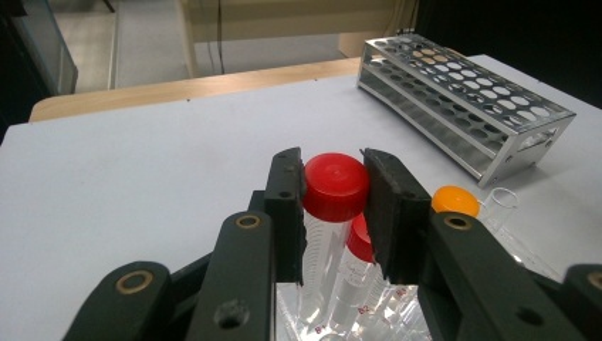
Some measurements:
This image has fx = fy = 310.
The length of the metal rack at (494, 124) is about 25.3 cm.
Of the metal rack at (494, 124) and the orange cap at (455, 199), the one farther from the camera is the metal rack.
